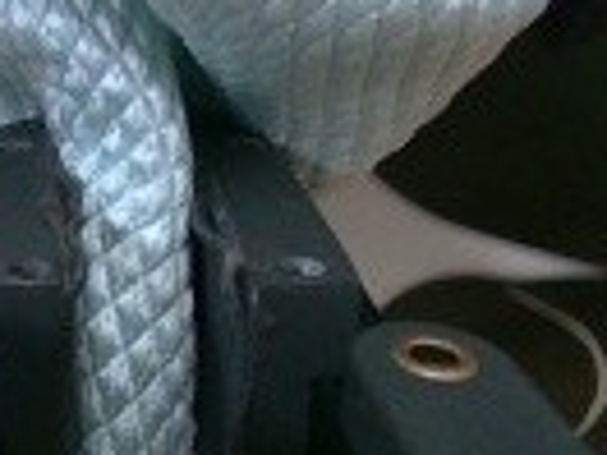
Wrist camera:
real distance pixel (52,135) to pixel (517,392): 4 cm
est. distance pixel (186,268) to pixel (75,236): 1 cm
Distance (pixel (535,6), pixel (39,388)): 5 cm
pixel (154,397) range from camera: 8 cm
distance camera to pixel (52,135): 9 cm
